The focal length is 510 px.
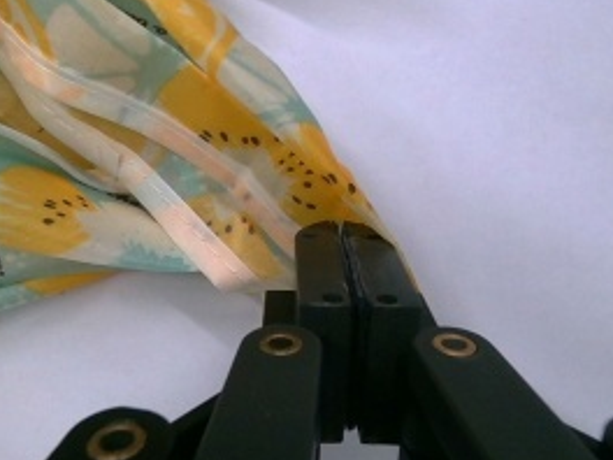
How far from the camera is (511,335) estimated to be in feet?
0.375

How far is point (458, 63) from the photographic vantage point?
0.148m

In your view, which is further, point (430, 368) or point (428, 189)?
point (428, 189)

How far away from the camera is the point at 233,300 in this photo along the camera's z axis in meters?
0.109

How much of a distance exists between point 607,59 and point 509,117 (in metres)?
0.037

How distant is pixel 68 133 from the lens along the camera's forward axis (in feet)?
0.374

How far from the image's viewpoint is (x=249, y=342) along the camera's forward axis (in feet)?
0.230

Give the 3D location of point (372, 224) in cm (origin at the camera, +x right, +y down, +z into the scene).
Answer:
(1.3, -0.1, 10.2)

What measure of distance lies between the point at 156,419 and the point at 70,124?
8.1 cm

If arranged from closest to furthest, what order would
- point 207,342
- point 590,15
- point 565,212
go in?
point 207,342 < point 565,212 < point 590,15

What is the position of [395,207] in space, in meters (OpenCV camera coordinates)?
(0.022, -0.005, 0.128)

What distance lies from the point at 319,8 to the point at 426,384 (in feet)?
0.415

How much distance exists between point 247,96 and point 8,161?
0.194 ft

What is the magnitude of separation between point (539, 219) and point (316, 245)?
0.064 metres

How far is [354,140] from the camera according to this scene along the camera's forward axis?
136 mm

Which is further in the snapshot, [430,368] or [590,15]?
[590,15]

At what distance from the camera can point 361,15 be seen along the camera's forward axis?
0.155 m

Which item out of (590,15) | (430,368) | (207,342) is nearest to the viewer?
(430,368)

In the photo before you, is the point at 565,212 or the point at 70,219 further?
the point at 565,212

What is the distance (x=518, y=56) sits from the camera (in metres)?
0.149

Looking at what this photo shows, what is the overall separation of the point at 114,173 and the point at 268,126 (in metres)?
0.037

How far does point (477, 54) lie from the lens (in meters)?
0.149

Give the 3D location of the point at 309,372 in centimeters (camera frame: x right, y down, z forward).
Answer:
(0.0, 1.8, 6.5)
